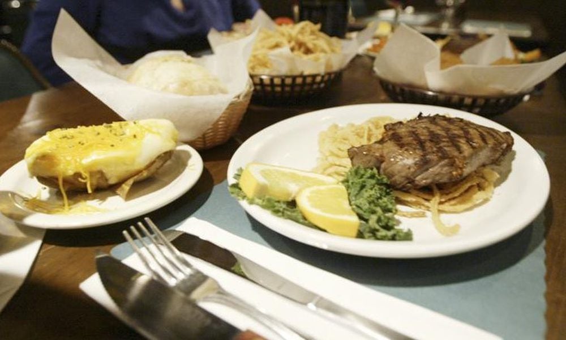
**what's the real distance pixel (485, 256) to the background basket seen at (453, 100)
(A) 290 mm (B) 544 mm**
A

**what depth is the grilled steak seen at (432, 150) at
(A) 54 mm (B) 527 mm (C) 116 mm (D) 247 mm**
B

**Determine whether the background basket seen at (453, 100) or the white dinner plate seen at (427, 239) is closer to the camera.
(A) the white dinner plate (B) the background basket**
A

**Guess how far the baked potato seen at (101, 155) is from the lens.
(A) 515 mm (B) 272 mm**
A

